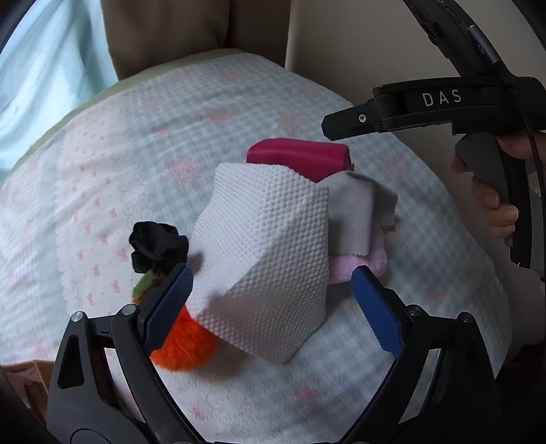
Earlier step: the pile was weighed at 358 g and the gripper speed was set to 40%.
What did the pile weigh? The pile weighed 358 g.
How far from the camera would you say the grey cloth @ <351, 212> is, in metres? Somewhere near 0.155 m.
What's the range from the camera to the spot @ <137, 137>, in metres? It's about 0.274 m away.
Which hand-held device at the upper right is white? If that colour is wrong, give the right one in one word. Black
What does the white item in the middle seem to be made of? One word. Fabric
What is the Euclidean distance between the spot @ <137, 137> and the grey cloth @ <351, 212>, in metres? The distance is about 0.328 m.
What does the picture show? Black gripper fingers reach toward a pile of soft items, including white, red, pink, orange and black ones, on a pale patterned cover, while a hand holds a black device at the upper right.
